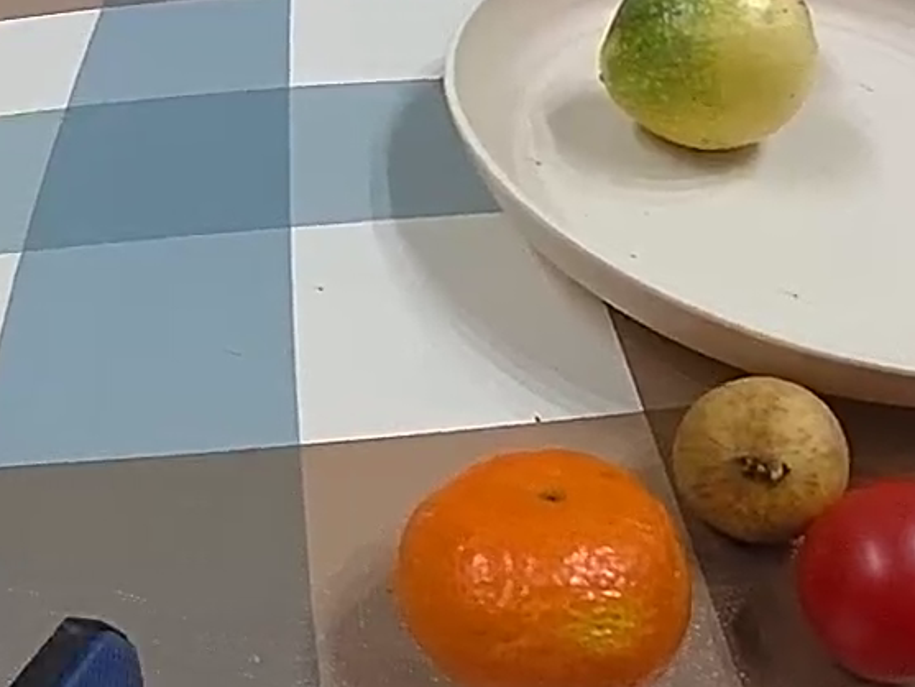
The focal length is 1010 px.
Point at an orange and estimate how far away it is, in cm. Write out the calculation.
Pixel: (541, 585)
Opposite edges: (430, 664), (664, 503)
Span in pixels = √((664 − 430)² + (664 − 503)²) = 284 px
Actual span ≈ 4.5 cm
Distance = focal length × actual span ÷ span in pixels = 1010 × 4.5 ÷ 284 = 16.0 cm
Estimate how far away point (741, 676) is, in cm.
17.9
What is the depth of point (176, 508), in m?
0.19
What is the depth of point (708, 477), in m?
0.19
